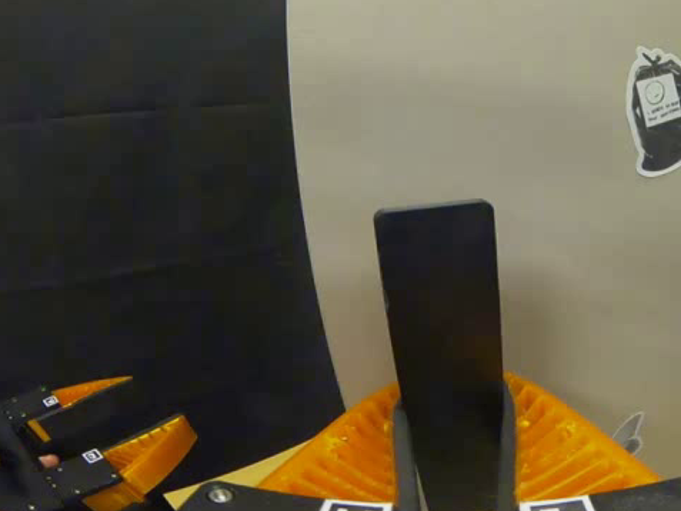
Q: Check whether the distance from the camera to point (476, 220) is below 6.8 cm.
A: no
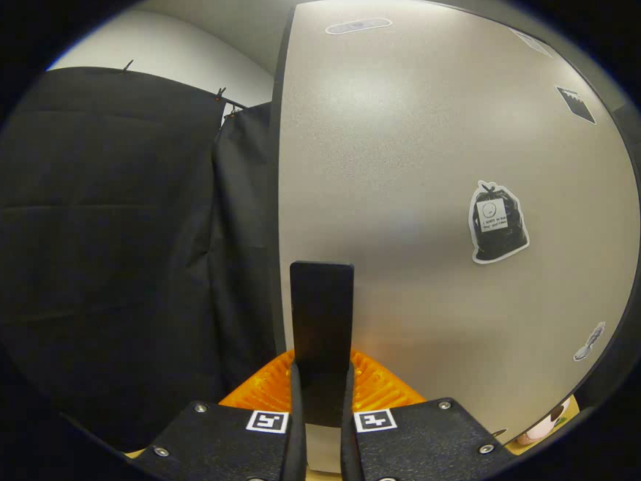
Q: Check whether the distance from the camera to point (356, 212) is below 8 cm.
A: no
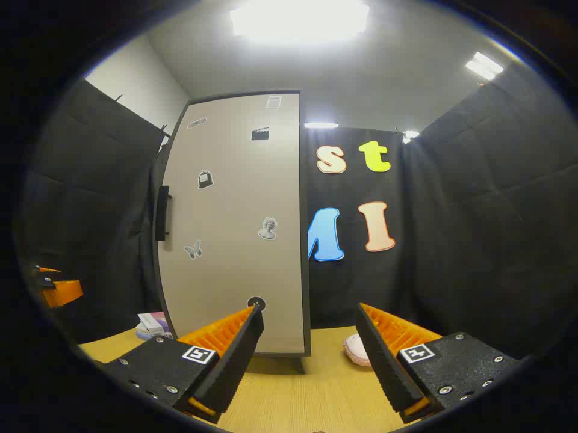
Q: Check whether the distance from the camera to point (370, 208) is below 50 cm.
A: no
